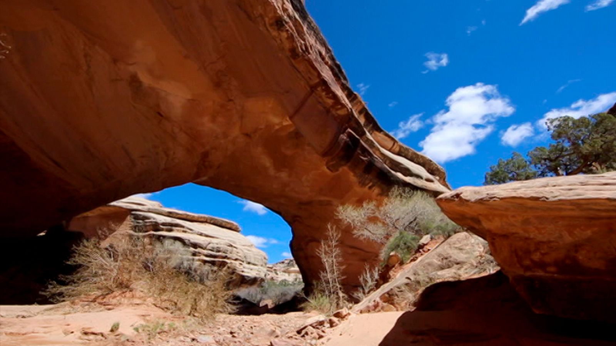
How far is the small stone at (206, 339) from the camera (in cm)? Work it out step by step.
Edge pixels: (196, 338), (214, 340)
Physical span ~ 25.1 cm
Span in the image = sqrt((214 - 196)**2 + (340 - 338)**2) = 18 px
Focal length ~ 370 px
Distance from the camera = focal length * physical span / span in the image = 370 * 25.1 / 18 = 515.9 cm
